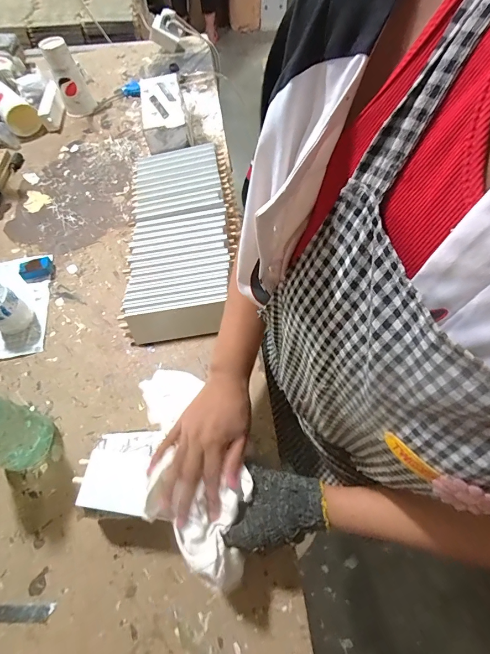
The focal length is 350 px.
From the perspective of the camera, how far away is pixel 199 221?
2.159ft

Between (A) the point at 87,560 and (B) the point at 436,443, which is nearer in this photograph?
(B) the point at 436,443

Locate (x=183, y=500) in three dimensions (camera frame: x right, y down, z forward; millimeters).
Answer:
(-69, 192, 405)

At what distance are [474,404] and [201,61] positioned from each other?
1327 mm

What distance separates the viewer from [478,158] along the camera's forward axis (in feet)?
0.505

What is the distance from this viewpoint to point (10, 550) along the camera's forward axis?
0.495 m

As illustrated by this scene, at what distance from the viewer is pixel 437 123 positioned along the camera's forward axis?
16.6 cm

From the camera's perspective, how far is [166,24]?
1.087m

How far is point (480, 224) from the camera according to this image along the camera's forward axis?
15.9cm

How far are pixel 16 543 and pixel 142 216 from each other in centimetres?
55.9

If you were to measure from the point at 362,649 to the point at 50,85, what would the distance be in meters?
1.910

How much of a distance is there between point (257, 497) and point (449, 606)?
1.216 meters

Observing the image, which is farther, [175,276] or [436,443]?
[175,276]

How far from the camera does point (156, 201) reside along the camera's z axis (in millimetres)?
700

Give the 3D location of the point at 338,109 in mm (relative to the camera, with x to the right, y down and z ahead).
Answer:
(56, -130, 197)

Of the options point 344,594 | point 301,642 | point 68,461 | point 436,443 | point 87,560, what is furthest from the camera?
point 344,594

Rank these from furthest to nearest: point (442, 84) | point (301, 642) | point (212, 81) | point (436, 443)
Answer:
point (212, 81)
point (301, 642)
point (436, 443)
point (442, 84)

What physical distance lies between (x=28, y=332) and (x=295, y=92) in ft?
2.075

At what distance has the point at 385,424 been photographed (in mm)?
256

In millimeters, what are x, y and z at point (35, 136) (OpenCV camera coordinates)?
(-615, -562, 979)

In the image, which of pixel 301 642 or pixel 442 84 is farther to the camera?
pixel 301 642

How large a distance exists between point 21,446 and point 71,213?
549 millimetres

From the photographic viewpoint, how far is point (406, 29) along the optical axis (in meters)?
0.171
